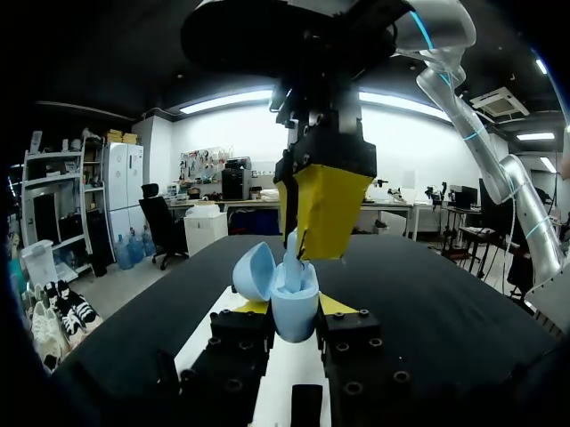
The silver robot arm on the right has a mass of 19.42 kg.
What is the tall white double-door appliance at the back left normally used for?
Keeping food and drinks cold
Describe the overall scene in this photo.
A wide-angle view shows a robotics lab or workshop with a dark table in the foreground, where a yellow and black gripper is working with a small light-blue object. A silver robot arm with glowing blue stripes stands on the right. Shelves, shoes, an office chair and cluttered workbenches fill the background.
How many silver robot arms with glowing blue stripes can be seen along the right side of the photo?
One
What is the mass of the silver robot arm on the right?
The silver robot arm on the right has a mass of 19.42 kg.
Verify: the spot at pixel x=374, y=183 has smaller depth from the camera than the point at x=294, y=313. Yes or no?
No
